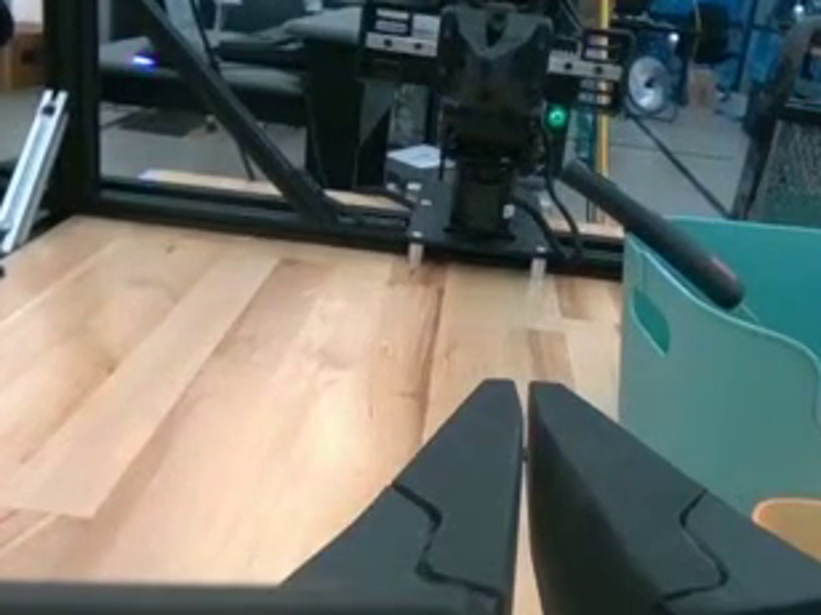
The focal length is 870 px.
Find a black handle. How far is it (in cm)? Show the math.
Pixel: (657, 232)
Edges: (572, 163), (739, 300)
Span in the image = √((739 - 572)² + (300 - 163)²) = 216 px
Actual span ≈ 11.7 cm
Depth = focal length × actual span / span in the image = 870 × 11.7 / 216 = 47.1 cm
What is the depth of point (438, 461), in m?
0.080
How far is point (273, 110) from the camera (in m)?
1.231
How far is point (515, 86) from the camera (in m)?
0.551
